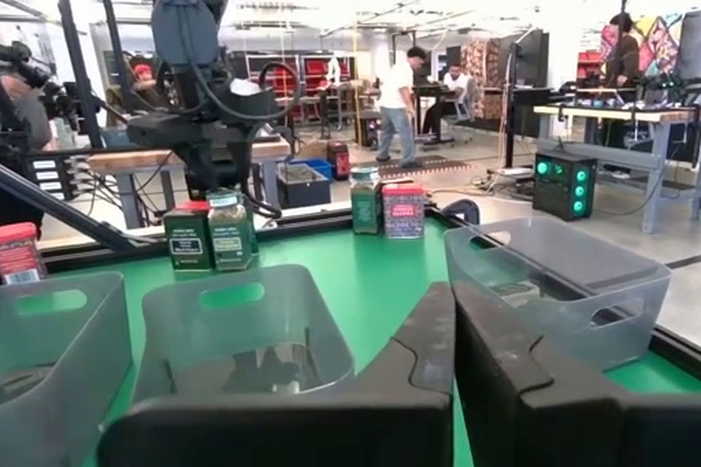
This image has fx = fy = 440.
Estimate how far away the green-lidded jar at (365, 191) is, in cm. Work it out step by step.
True size ≈ 11.2 cm
Opposite edges: (364, 167), (368, 232)
Apparent size = √((368 − 364)² + (232 − 167)²) = 65 px
Distance = focal length × true size ÷ apparent size = 440 × 11.2 ÷ 65 = 75.8 cm
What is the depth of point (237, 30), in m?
4.048
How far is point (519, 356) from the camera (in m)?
0.068
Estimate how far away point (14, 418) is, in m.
0.249
